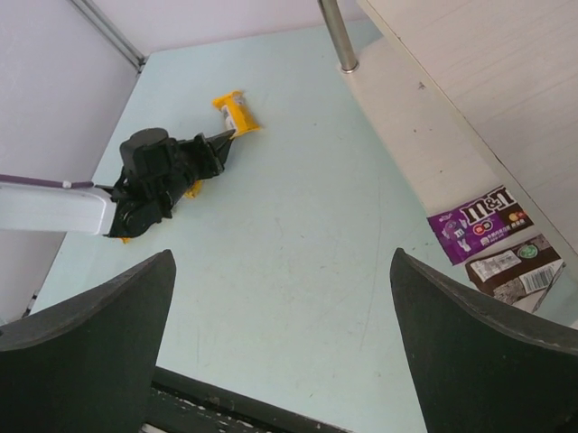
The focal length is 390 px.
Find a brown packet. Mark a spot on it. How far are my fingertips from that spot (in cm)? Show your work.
Where the fingertips would meet: pixel (280, 260), depth: about 14.9 cm
Brown packet: pixel (519, 271), depth: about 39.7 cm
Forward = object depth - fingertip depth = 39.7 - 14.9 = 24.8 cm
Right of the fingertips: about 24.3 cm
Down from the fingertips: about 3.9 cm
Straight-line distance = sqrt(forward^2 + right^2 + down^2) = sqrt(24.8^2 + 24.3^2 + 3.9^2) = 34.9 cm
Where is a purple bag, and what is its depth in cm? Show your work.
Location: (480, 223)
Edges: (469, 202), (491, 243)
Size in the image = sqrt((491 - 469)^2 + (243 - 202)^2) = 47 px
Physical size: about 5.3 cm
Depth = focal length * physical size / size in the image = 390 * 5.3 / 47 = 44.0 cm
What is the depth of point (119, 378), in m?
0.10
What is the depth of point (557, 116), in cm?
18.1
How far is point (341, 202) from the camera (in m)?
0.61
